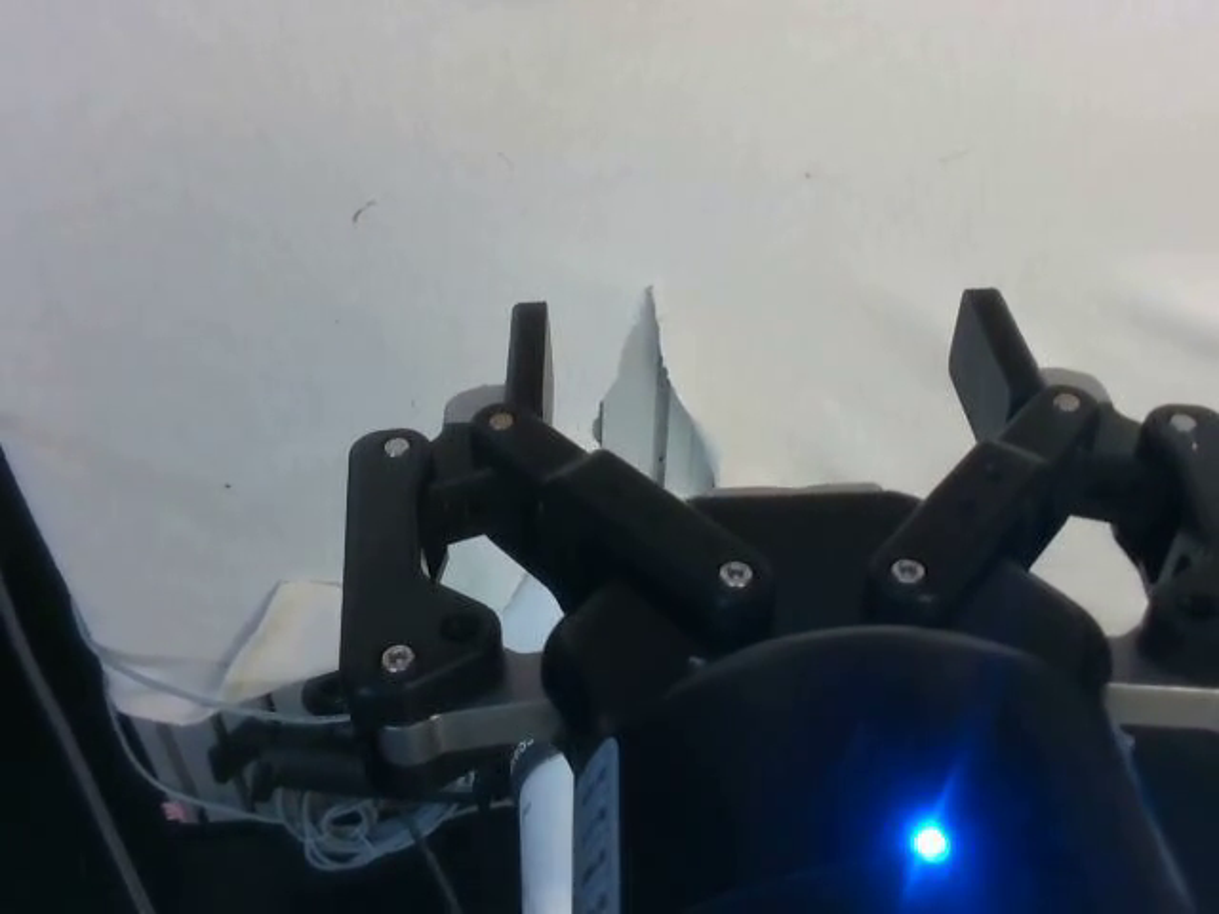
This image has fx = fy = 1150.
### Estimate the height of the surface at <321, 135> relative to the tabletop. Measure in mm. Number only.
0

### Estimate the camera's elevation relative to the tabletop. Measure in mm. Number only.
526

